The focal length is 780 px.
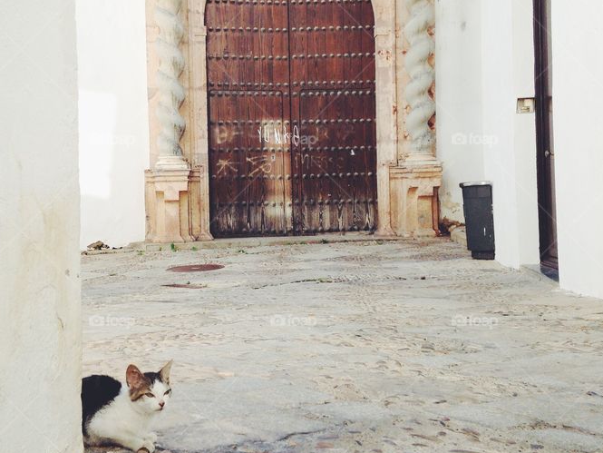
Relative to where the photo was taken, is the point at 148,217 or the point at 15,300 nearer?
the point at 15,300

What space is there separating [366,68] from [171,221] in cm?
280

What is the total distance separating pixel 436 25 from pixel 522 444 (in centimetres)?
733

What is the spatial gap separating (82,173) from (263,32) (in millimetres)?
2546

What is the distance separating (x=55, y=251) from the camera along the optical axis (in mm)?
1627

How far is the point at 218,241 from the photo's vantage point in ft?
27.1

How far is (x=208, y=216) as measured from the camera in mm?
8504

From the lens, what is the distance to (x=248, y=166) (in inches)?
343

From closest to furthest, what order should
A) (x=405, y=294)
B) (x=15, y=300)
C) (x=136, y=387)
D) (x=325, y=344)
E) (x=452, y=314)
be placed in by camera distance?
(x=15, y=300)
(x=136, y=387)
(x=325, y=344)
(x=452, y=314)
(x=405, y=294)

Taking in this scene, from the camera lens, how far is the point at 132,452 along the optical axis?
72.5 inches

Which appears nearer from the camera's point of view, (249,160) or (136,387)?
(136,387)

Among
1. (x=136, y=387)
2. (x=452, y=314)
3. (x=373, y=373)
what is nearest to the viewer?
(x=136, y=387)

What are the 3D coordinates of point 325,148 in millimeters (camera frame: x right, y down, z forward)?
(267, -887, 8829)

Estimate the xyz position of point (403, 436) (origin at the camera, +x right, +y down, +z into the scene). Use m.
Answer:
(0.25, 0.52, 1.98)

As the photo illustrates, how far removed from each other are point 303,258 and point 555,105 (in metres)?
2.90

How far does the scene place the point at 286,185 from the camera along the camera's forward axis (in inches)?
346

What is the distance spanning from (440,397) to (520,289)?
2.60 metres

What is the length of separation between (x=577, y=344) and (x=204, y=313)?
71.5 inches

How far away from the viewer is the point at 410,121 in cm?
856

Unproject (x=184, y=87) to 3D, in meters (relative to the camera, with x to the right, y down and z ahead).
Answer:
(-1.27, -1.51, 8.39)

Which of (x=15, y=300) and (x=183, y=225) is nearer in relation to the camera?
(x=15, y=300)

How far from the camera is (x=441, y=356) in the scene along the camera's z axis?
2.92 meters

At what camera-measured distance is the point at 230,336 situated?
3.35 m
